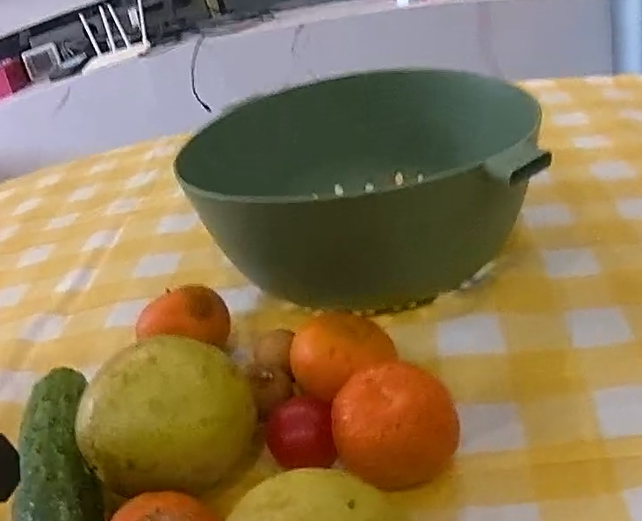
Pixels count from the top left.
- Estimate how far from the lens the surface at column 609, row 508 is. Roughly is fine. Tell me briefly.
- That's 206 mm.
- Say the depth of the empty green colander bowl at column 363, row 197. Roughly is fine. Tell me briefly.
- The depth is 267 mm.
- The empty green colander bowl at column 363, row 197 to the cherry tomato at column 301, row 431, how far? Roughly is fine. Tell me briefly.
- roughly 97 mm
- Where along the depth axis is the cherry tomato at column 301, row 431, counting from the camera? Roughly is fine. Tell me briefly.
- It's roughly 246 mm from the lens.
- What distance separates the surface at column 430, row 165 from the camera? Roughly is fine. Tell me briefly.
- Approximately 431 mm.
- Need depth of the surface at column 124, row 217 from the camera. Roughly is fine. Tell me briefly.
- About 515 mm from the camera.
- Checking: how far is the surface at column 407, row 276 from the surface at column 200, row 1? Roughly is fine. Tell me briefly.
- The distance is about 1861 mm.
- What's the length of the vector from the surface at column 609, row 508 to the surface at column 267, row 155? Roughly is fine. Tell me briefly.
- My estimate is 293 mm.
